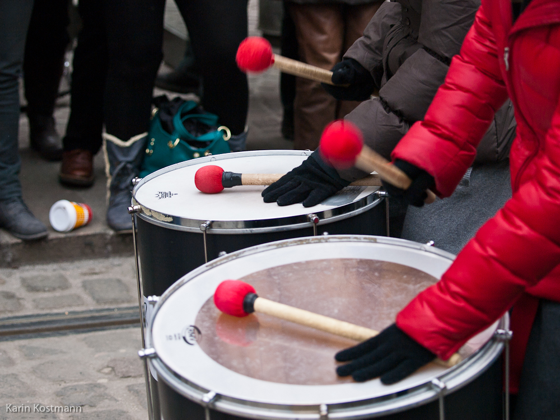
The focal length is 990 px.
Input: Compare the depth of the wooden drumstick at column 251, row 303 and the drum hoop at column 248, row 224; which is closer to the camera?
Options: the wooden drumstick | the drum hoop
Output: the wooden drumstick
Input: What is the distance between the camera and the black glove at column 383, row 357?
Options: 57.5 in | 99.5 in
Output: 57.5 in
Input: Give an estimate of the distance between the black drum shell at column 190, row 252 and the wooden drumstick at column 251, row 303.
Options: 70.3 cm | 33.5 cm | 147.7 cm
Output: 33.5 cm
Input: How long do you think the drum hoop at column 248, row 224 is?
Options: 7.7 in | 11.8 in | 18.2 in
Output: 18.2 in
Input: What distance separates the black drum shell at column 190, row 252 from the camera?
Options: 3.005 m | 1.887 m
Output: 1.887 m
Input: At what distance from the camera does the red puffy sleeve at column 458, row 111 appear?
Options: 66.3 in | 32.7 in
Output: 66.3 in
